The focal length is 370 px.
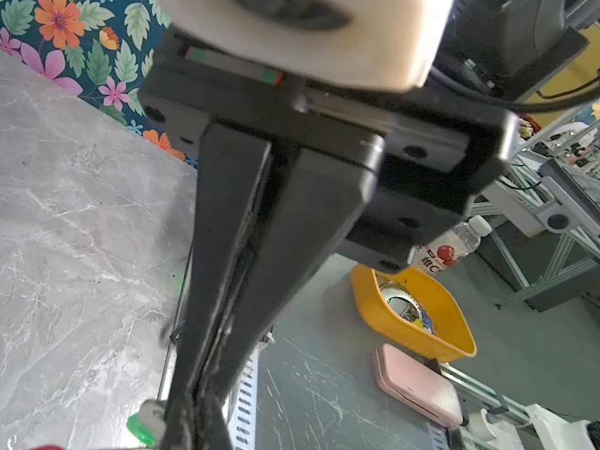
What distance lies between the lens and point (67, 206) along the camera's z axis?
1.426 ft

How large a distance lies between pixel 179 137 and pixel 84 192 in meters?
0.438

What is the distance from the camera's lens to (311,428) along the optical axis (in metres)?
0.520

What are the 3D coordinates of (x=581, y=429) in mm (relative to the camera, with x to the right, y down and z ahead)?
(490, 348, 863)

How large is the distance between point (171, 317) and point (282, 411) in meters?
0.184

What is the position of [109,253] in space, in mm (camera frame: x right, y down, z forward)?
(-252, 36, 444)

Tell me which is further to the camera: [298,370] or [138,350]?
[298,370]

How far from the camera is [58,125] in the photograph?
0.498 metres

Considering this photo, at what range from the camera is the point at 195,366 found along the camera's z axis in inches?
3.85

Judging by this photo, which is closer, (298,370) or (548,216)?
(298,370)

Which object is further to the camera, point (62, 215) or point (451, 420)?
point (451, 420)

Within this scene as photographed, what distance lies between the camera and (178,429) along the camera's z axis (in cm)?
7.7

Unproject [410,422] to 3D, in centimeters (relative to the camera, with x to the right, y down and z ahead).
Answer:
(16.2, 29.2, 67.1)

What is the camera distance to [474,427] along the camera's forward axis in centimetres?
77.4

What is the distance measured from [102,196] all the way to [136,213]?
0.055m

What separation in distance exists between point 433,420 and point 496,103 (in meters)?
0.689

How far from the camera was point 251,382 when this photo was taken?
0.490m

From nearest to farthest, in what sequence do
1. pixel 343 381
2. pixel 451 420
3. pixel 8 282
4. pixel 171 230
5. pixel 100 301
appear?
pixel 8 282 → pixel 100 301 → pixel 171 230 → pixel 343 381 → pixel 451 420

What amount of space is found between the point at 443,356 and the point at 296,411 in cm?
36.2

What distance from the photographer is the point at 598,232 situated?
53.8 centimetres

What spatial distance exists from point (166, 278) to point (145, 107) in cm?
41.8

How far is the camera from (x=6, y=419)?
11.04 inches

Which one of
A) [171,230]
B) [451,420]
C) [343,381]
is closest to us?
[171,230]
